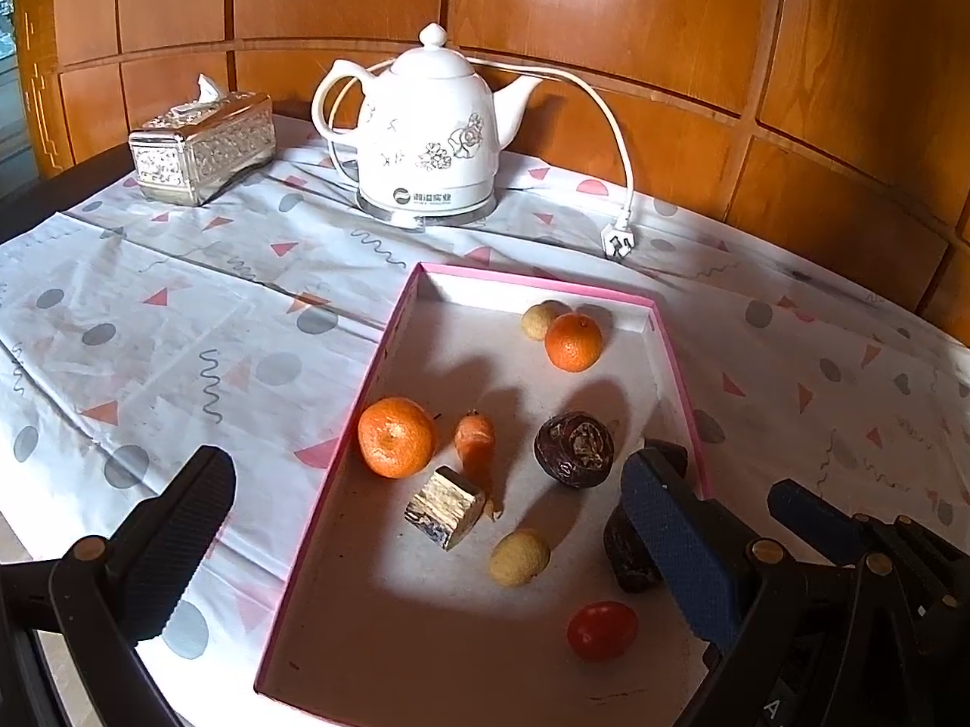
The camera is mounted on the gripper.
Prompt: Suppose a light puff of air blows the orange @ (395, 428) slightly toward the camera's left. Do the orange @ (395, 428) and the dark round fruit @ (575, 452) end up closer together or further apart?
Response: further apart

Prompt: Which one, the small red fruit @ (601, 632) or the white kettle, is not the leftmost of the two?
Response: the small red fruit

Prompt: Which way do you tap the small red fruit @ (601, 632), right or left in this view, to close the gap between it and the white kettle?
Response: left

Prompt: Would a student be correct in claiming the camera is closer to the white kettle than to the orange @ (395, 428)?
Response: no

